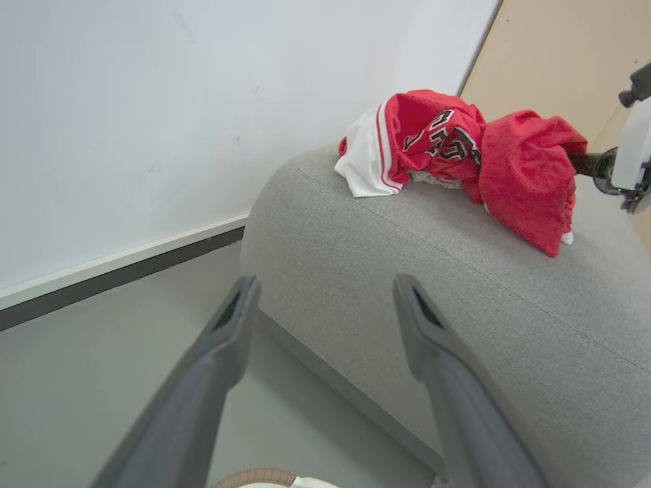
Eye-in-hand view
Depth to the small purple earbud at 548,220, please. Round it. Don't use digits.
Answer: Not in view.
Based on this photo, what's the distance between point 36,182 and the red jersey at 413,135? Round it. Don't use digits.
Answer: Nineteen inches.
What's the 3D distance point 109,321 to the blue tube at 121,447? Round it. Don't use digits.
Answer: Blue tube not visible.
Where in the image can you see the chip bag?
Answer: Chip bag not found.
Locate the seat with one point.
Answer: 460,306
How far is point 274,271 from where the picture was taken? Round it. Don't use digits.
Answer: Eighteen inches.
How far from the camera would you say point 593,29 is? Round it. Don't use digits.
Answer: Forty-five inches.
What's the depth of the dark baseboard at 53,297 in this frame? Round it. Don't use digits.
Answer: Twenty inches.
